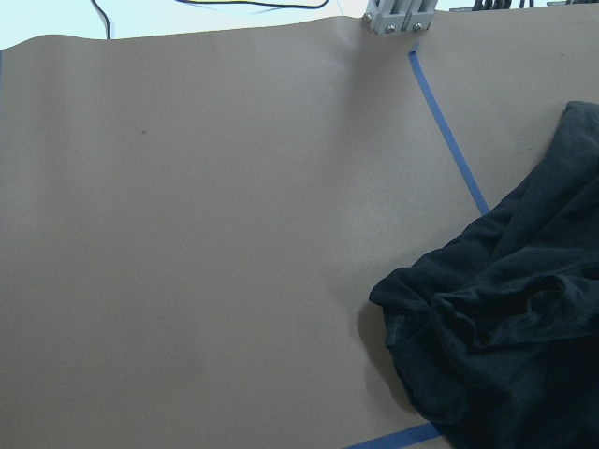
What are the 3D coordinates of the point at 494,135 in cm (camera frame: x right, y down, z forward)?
(19.2, -9.1, 42.9)

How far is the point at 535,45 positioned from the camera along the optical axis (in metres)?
0.496

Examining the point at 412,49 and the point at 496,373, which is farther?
the point at 412,49

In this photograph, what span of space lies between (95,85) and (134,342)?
0.240 meters

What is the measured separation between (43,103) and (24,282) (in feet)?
0.545

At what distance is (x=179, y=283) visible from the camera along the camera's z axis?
0.327m

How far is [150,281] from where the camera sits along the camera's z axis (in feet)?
1.067

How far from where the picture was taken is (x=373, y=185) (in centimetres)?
38.6

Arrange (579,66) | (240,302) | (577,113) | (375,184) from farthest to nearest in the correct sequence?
(579,66)
(577,113)
(375,184)
(240,302)

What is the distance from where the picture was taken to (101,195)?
350 millimetres

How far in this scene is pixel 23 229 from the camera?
0.331 metres

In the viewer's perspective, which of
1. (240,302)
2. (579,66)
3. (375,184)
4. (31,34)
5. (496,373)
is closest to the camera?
(496,373)

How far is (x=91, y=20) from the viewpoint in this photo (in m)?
0.575

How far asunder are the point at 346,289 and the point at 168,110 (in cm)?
22.6

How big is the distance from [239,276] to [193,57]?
0.231 m

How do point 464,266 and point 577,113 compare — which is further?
point 577,113

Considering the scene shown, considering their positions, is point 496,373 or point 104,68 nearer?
point 496,373

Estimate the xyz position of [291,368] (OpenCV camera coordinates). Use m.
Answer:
(-0.006, 0.100, 0.310)

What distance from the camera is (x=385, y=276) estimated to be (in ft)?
1.148

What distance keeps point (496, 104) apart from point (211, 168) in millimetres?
298

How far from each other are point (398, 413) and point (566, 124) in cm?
32.8

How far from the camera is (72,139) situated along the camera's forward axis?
14.54 inches

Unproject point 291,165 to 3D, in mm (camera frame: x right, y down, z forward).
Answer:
(-7, -55, 385)
